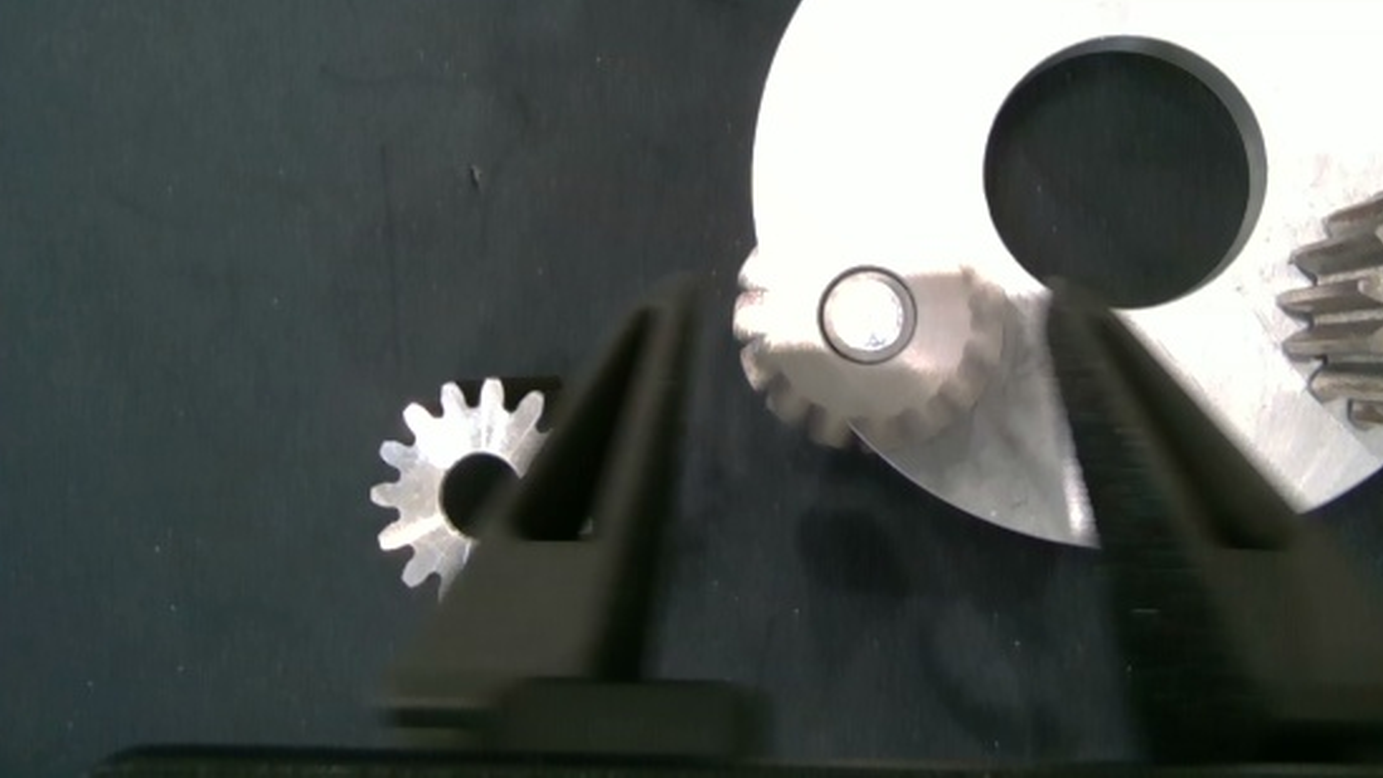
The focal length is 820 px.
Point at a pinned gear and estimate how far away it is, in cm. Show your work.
Location: (860, 351)
Edges: (745, 345), (996, 366)
Apparent size = sqrt((996 - 745)^2 + (366 - 345)^2) = 252 px
True size ≈ 3.8 cm
Depth = focal length * true size / apparent size = 820 * 3.8 / 252 = 12.4 cm
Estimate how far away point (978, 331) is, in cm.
12.3
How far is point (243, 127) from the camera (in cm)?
18.1
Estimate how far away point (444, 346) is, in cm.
17.3
